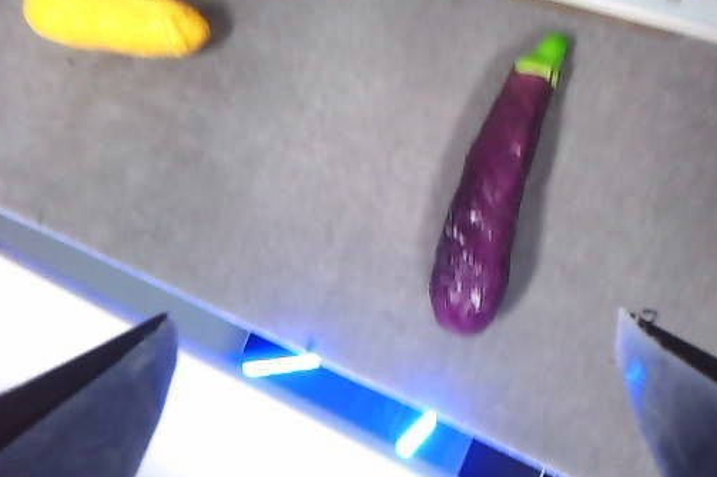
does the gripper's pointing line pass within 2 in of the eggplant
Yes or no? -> no
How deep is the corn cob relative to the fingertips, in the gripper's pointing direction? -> 11.7 in
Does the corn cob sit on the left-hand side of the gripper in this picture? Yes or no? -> yes
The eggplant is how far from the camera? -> 12.9 in
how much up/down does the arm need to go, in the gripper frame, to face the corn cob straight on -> 1.5 in up
